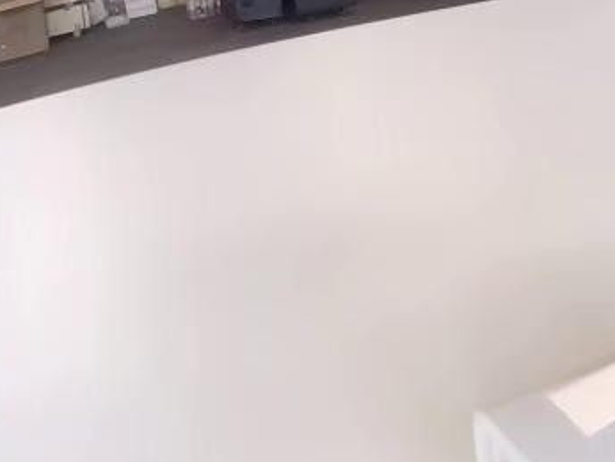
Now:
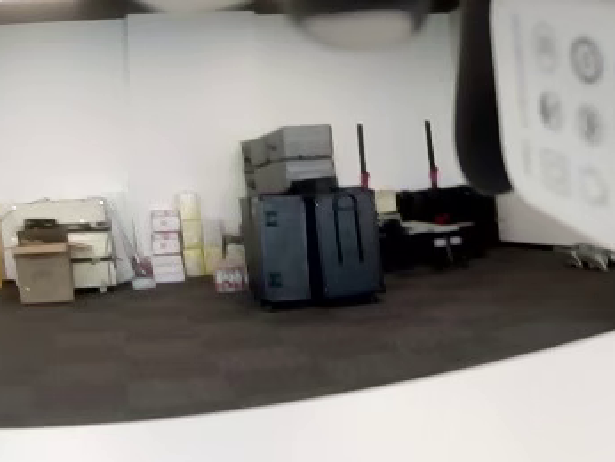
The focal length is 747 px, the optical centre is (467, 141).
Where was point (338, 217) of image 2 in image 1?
out of view
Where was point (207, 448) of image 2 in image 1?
[199, 83]
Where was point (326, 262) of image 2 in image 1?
out of view
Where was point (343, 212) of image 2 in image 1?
out of view
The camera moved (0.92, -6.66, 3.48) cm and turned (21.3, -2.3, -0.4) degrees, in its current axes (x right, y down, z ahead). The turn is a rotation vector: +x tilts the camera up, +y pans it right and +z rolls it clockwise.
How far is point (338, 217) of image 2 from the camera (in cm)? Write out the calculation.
Match in image 1: out of view, so can't triangulate
Depth by eye ≈ 451.4 cm
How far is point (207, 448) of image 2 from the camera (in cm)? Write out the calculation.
Match in image 1: (199, 83)
Lens distortion: too large to triangulate
Depth by eye ≈ 44.3 cm
